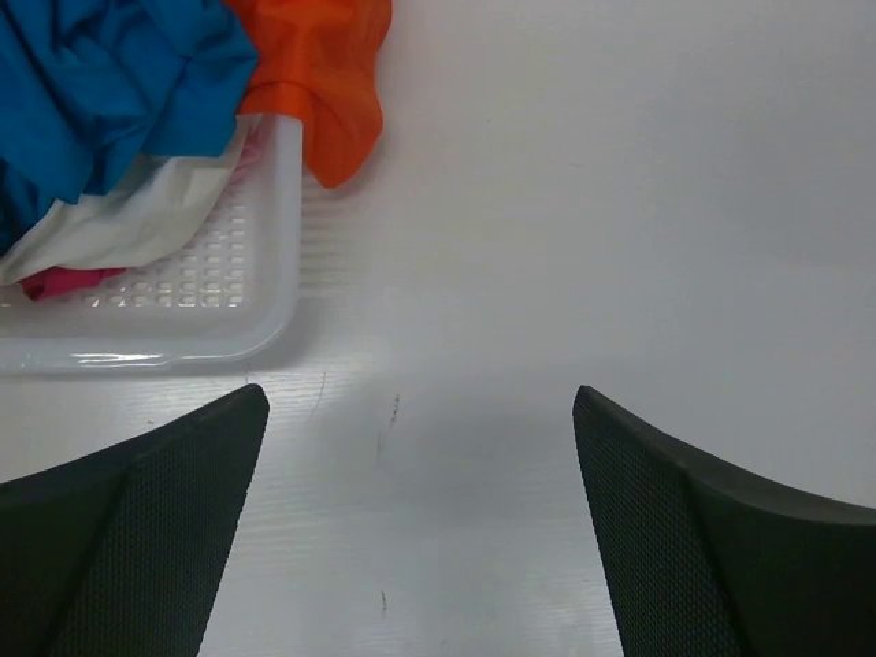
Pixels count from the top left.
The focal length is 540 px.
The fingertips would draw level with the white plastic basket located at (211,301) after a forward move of 7 inches.
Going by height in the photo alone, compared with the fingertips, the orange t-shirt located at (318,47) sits higher.
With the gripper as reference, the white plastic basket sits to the left.
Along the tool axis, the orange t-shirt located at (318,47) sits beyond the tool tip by 9 inches.
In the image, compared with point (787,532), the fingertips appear higher.
